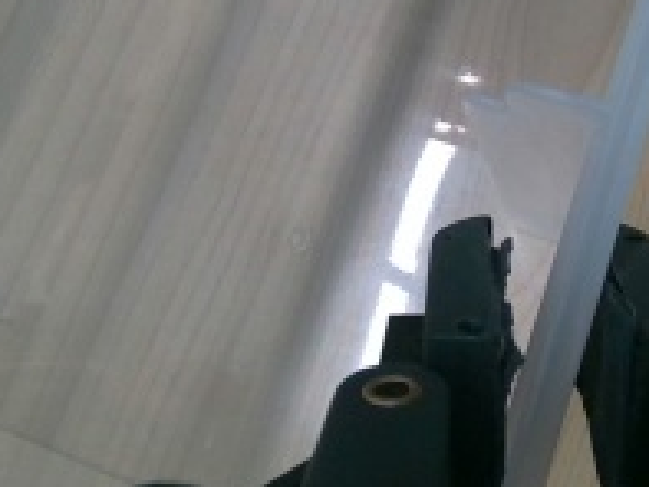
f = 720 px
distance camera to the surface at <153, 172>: 0.213 m
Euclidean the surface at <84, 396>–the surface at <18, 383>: 0.020 m
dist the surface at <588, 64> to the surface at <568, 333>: 0.126 m
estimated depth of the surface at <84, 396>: 0.207 m
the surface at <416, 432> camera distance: 0.066 m
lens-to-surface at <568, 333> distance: 0.079 m
